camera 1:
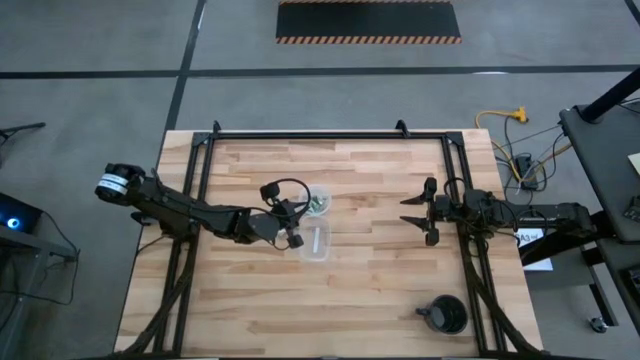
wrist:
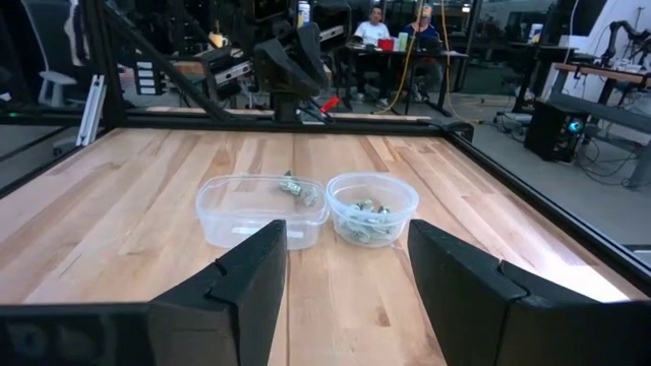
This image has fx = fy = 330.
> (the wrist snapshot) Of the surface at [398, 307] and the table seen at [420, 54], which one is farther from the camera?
Seen from the camera, of the table seen at [420, 54] and the surface at [398, 307] the further one is the table seen at [420, 54].
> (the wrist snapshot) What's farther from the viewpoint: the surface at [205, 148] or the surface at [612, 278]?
Of the surface at [205, 148] and the surface at [612, 278], the camera is farther from the surface at [205, 148].
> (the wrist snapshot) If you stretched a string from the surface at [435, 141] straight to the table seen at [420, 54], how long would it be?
The straight-line distance between the surface at [435, 141] and the table seen at [420, 54] is 306.3 centimetres.
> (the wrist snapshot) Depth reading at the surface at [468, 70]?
The distance from the camera to the surface at [468, 70] is 407.9 centimetres.
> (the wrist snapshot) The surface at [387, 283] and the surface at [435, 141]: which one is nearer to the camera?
When the surface at [387, 283] and the surface at [435, 141] are compared by distance to the camera, the closer is the surface at [387, 283].
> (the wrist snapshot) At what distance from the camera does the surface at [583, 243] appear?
The distance from the camera to the surface at [583, 243] is 39.8 centimetres.
